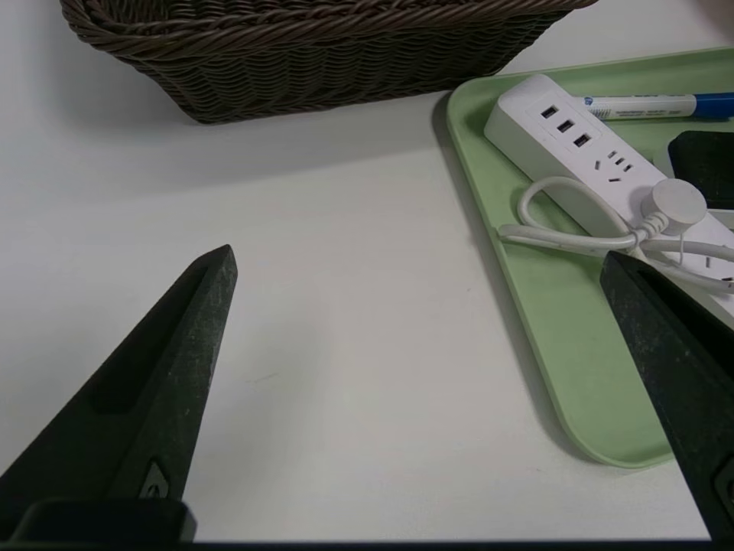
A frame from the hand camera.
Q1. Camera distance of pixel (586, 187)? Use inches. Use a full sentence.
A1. Pixel (586, 187) has a depth from the camera of 11.3 inches.

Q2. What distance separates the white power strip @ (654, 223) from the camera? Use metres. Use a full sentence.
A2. Seen from the camera, the white power strip @ (654, 223) lies at a depth of 0.264 metres.

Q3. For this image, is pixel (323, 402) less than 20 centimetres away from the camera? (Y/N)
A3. N

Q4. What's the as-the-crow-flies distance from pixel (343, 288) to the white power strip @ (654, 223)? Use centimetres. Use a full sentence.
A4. The direct distance between pixel (343, 288) and the white power strip @ (654, 223) works out to 17.6 centimetres.

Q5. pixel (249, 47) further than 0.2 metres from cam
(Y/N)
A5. Y

